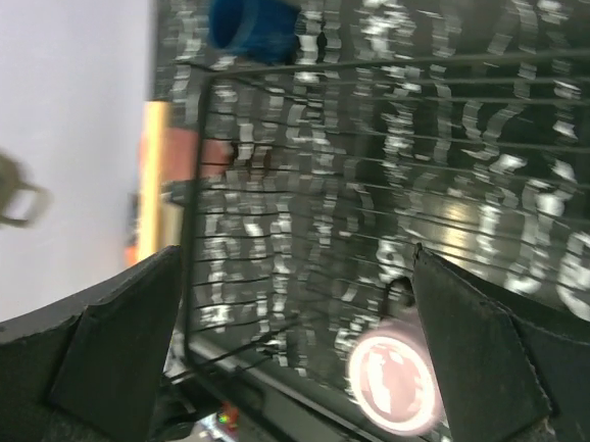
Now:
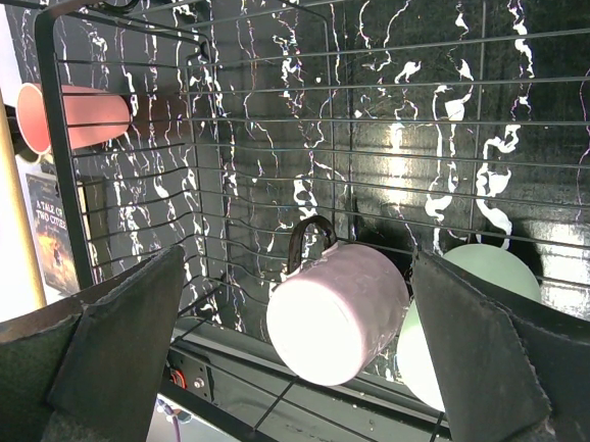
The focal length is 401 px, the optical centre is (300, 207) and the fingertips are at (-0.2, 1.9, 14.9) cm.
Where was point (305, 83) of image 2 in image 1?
[409, 158]
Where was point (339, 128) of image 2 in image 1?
[431, 201]
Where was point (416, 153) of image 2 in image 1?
[501, 235]
